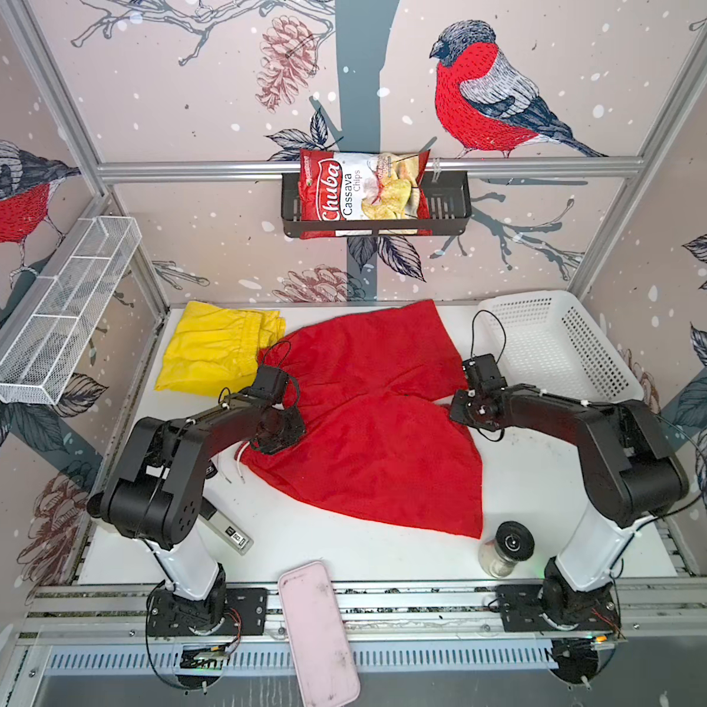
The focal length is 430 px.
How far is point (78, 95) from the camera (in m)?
0.86
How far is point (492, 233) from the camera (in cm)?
114.2
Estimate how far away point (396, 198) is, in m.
0.91
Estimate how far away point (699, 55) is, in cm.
79.5
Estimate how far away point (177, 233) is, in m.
1.12
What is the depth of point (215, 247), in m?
1.15
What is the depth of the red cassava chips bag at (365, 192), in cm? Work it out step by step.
Edge pixels: (364, 150), (366, 235)
Real size ~ 17.0 cm
Apparent size = sqrt((366 - 364)**2 + (235 - 150)**2) = 85 px
Depth = focal length * real size / apparent size = 430 * 17.0 / 85 = 86.0 cm
